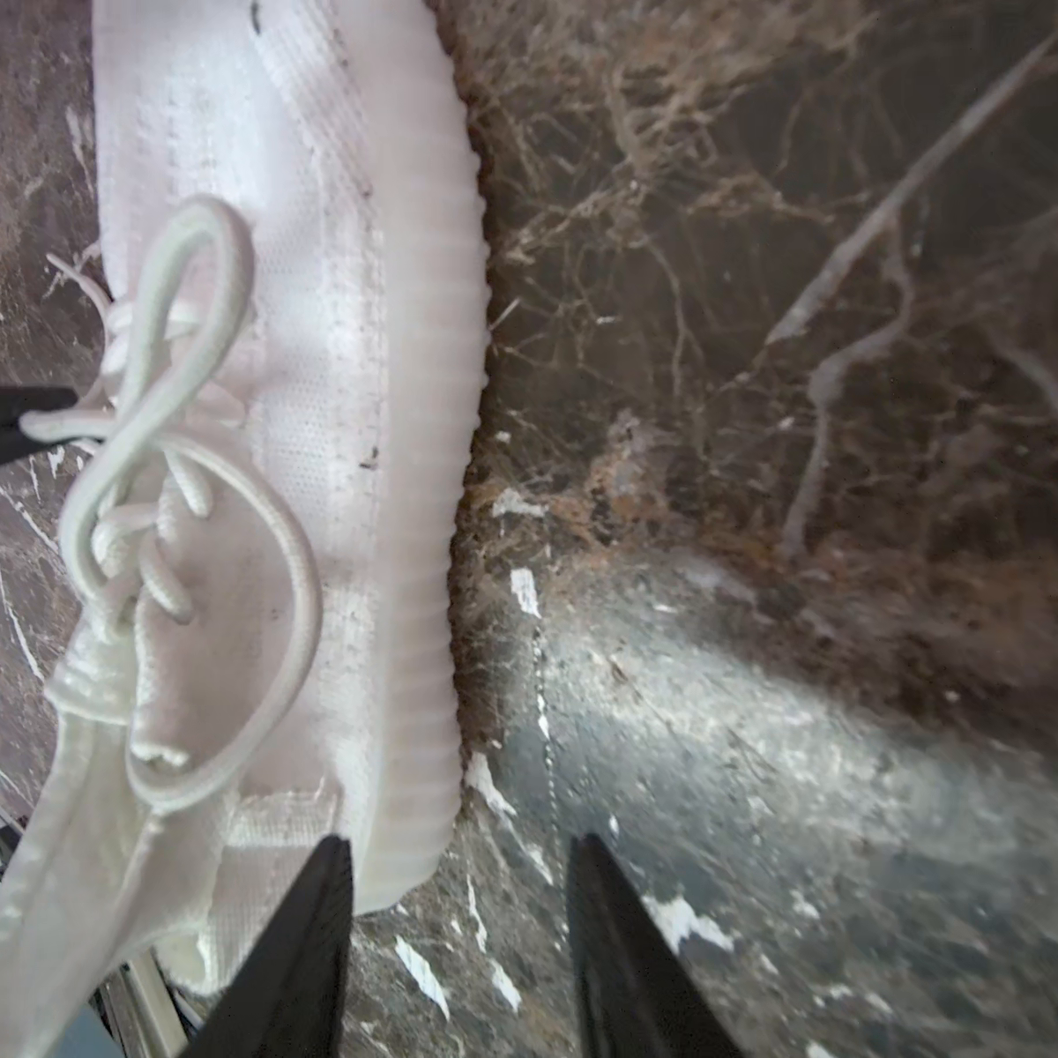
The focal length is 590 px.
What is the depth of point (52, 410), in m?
0.136
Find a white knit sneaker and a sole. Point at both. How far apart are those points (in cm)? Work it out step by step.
White knit sneaker: pixel (286, 108), depth ≈ 10.8 cm
Sole: pixel (428, 200), depth ≈ 11.1 cm
Difference in the image plane ≈ 2.9 cm
Depth difference = 11.1 - 10.8 = 0.3 cm
Total distance = √(difference in the image plane² + depth difference²) = √(2.9² + 0.3²) = 2.9 cm
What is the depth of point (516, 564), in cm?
14.1
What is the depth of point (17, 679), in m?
0.391
